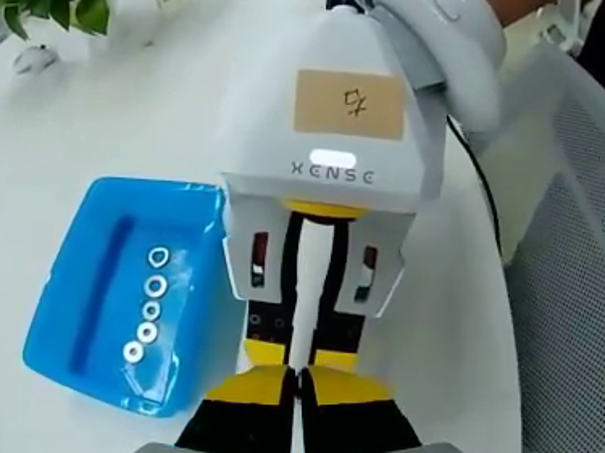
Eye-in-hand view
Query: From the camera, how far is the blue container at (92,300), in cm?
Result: approx. 24.0 cm
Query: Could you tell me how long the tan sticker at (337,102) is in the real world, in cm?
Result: approx. 2.5 cm
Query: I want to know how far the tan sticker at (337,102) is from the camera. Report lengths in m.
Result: approx. 0.075 m
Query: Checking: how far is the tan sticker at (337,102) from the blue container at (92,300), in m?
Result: approx. 0.262 m
